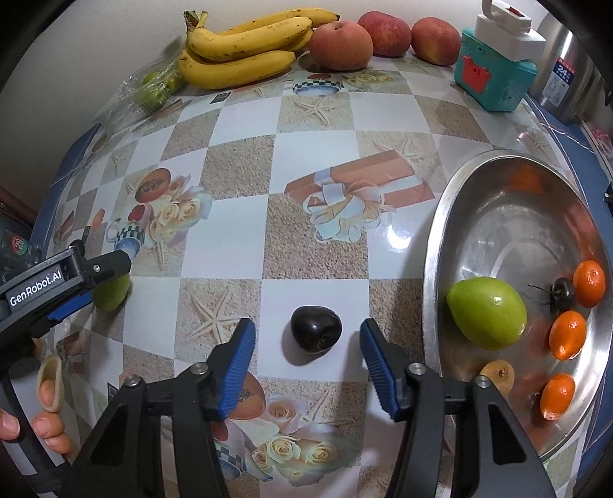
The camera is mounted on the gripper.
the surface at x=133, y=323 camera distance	155 mm
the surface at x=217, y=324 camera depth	144 mm
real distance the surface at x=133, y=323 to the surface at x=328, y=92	277 mm
